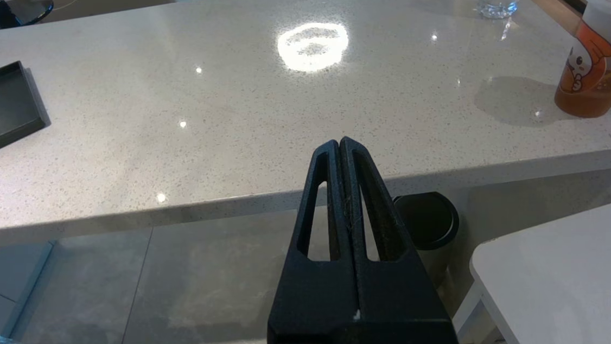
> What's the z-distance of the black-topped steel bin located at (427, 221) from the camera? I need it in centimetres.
91.5 cm
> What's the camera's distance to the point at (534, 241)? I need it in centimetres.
43.6 cm
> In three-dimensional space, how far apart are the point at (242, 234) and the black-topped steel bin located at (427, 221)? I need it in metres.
0.702 m
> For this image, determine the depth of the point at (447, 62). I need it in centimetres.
50.9 cm
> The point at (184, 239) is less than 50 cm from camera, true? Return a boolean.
false
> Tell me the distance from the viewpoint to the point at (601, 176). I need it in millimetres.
466 mm
